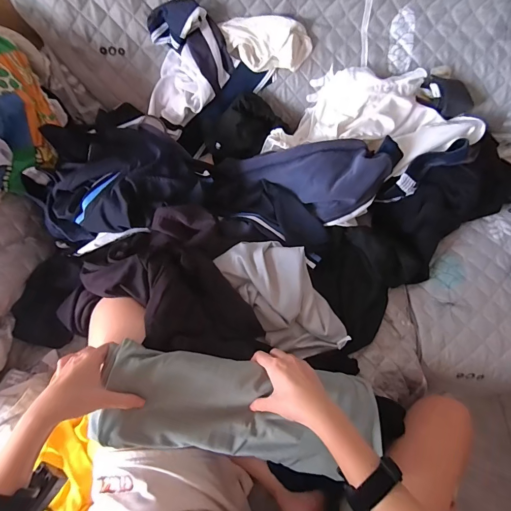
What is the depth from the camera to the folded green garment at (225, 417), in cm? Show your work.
Edge pixels: (103, 385), (380, 427)
Actual size across the view ≈ 37.3 cm
Size in pixels = √((380 − 103)² + (427 − 385)²) = 280 px
Focal length ≈ 350 px
Depth = focal length × actual size ÷ size in pixels = 350 × 37.3 ÷ 280 = 46.6 cm
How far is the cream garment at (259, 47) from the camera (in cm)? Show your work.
Edge pixels: (226, 45), (312, 43)
Actual size across the view ≈ 18.1 cm
Size in pixels = √((312 − 226)² + (45 − 43)²) = 86 px
Depth = focal length × actual size ÷ size in pixels = 350 × 18.1 ÷ 86 = 73.7 cm
